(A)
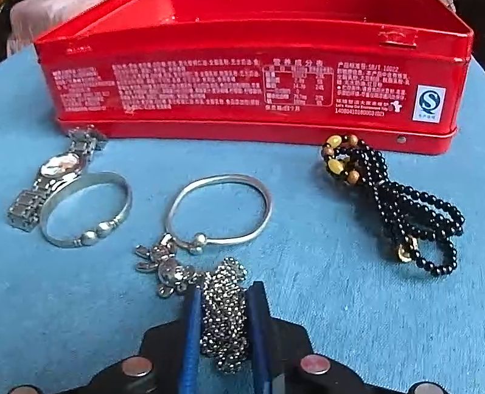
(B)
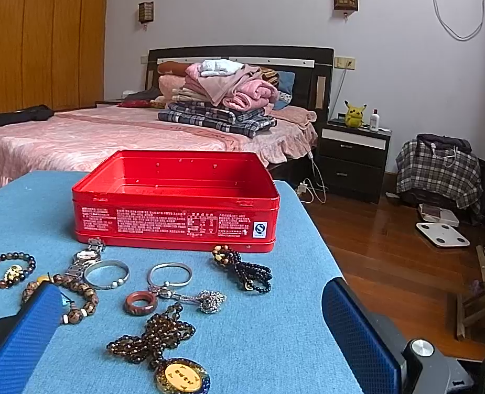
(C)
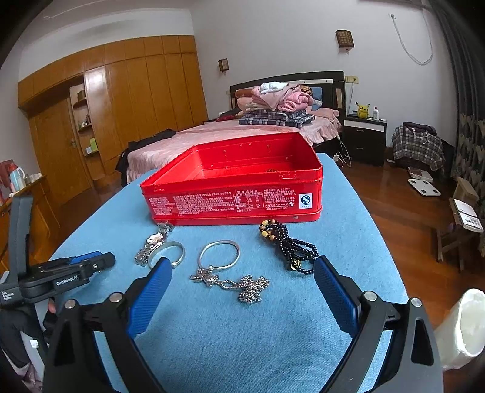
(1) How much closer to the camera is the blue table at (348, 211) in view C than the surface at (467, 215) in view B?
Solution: 63.3 in
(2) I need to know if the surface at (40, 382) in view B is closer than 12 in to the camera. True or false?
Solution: true
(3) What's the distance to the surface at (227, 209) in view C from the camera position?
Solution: 8.8 in
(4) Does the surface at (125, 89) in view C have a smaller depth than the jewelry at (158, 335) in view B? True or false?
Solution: false
